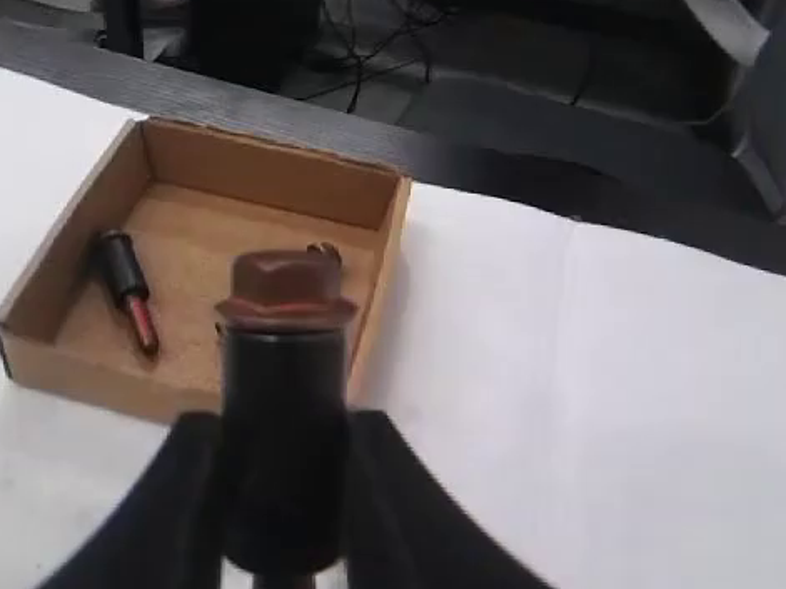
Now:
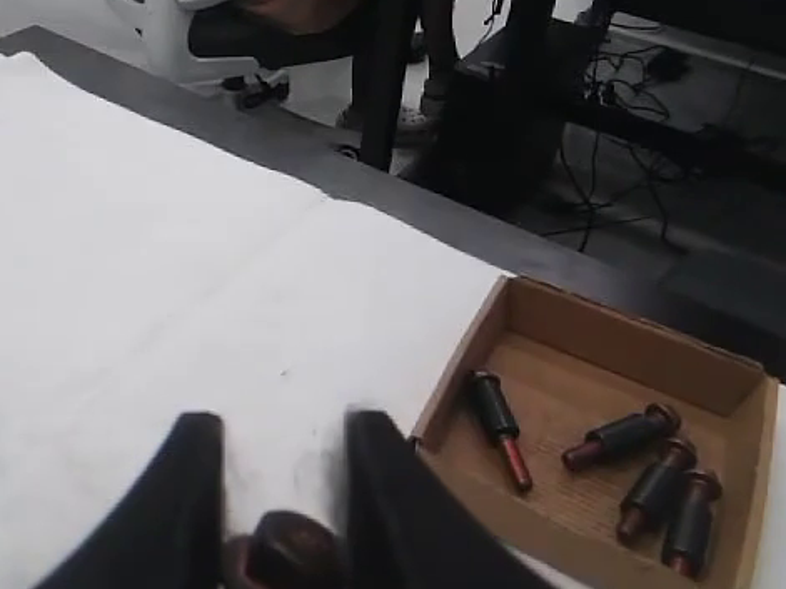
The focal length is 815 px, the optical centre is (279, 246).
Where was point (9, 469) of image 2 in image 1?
out of view
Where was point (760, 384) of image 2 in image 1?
[396, 187]
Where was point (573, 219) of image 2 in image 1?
[343, 75]
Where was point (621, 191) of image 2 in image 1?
[385, 40]
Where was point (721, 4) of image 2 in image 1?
out of view
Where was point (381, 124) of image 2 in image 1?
out of view
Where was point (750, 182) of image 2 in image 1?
[500, 14]
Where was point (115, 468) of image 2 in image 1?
out of view
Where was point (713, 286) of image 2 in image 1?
[446, 113]
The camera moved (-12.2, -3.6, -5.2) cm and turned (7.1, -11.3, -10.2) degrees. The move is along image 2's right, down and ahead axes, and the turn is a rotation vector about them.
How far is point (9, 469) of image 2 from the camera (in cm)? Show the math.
In image 1: out of view, so can't triangulate
Estimated depth ≈ 41.7 cm
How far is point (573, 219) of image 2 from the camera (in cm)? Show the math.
In image 1: (343, 75)
Lens distortion: small
Without the rotation = (343, 75) rotated by (-7.1, 11.3, 10.2) degrees = (528, 202)
Shift in x = 528 - 573 = -45 px
Pixels from centre = 528 - 279 = 249 px
Depth = (focal length * move right - pixels from centre * move ahead) / shift = (815 * (-12.2) - 249 * (-5.2)) / (-45) = (-9943 - (-1294.8)) / (-45) = -8648.2 / (-45) = 192.2 cm
